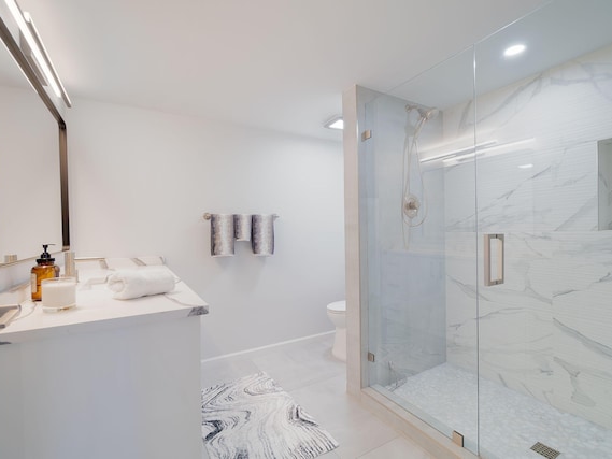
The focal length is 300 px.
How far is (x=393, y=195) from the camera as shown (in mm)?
2147

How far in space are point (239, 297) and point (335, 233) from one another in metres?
1.19

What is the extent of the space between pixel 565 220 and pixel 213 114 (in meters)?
2.62

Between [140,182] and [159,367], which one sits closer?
[159,367]

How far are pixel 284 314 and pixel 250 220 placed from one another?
100cm

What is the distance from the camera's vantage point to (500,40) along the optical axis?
1577 mm

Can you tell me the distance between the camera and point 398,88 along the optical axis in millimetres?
2068

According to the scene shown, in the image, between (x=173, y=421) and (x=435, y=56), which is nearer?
(x=173, y=421)

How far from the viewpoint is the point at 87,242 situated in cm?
225

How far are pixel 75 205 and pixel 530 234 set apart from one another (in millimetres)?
3133

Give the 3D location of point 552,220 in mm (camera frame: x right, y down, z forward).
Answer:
(1546, -54, 1824)

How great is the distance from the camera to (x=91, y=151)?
2.27 meters

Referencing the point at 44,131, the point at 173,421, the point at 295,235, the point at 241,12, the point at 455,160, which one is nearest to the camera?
the point at 173,421

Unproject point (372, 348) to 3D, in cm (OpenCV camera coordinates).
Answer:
(48, 84, 211)

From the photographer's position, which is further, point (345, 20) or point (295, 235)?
point (295, 235)

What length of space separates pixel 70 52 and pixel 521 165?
274 cm

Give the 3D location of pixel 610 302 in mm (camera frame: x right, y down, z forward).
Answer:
(1680, 403, 1591)

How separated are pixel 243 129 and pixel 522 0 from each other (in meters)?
2.13

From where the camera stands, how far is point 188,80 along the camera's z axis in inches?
77.8

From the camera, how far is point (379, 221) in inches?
84.7

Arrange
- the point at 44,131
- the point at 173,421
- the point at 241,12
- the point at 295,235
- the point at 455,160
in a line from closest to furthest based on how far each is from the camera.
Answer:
the point at 173,421
the point at 241,12
the point at 44,131
the point at 455,160
the point at 295,235

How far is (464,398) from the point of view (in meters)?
1.88

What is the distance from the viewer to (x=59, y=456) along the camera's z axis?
0.99m
